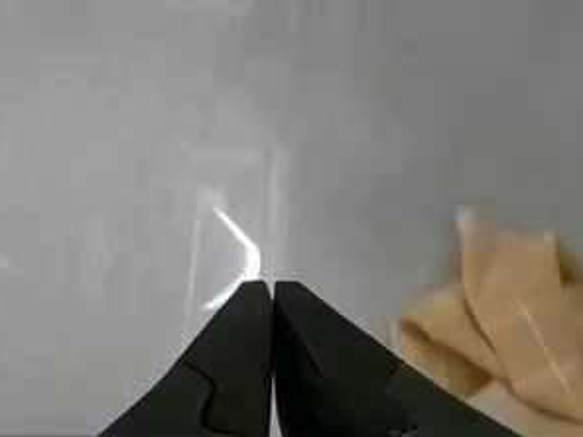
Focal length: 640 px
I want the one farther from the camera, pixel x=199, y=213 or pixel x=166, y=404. pixel x=199, y=213
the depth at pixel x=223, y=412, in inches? 2.5
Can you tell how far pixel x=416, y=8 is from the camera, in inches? 18.2
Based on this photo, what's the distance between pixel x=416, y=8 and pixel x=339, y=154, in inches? 5.4
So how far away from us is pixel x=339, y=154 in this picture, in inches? 15.9
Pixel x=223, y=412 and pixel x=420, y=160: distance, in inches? 14.4
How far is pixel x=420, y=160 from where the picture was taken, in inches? 16.3
